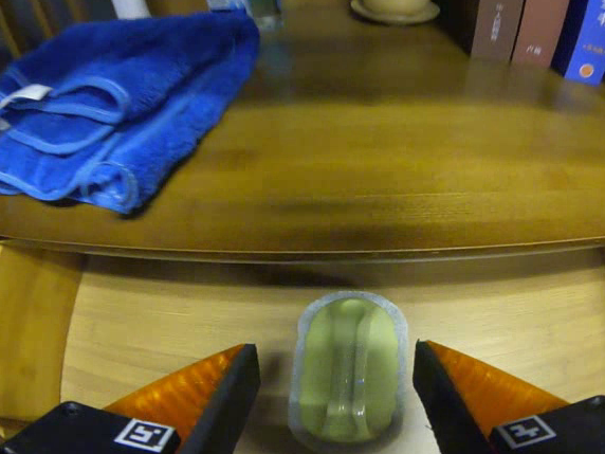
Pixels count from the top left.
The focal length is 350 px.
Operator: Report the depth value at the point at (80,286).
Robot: It's 26.5 cm away.
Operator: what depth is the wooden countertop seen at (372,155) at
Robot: Close to 17.1 cm.
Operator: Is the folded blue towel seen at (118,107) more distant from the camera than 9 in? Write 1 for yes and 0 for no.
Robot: 0
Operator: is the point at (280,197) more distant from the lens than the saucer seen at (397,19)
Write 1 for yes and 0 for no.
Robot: 0
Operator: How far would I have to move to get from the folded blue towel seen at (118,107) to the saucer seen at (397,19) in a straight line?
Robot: Roughly 25.3 cm in a straight line.
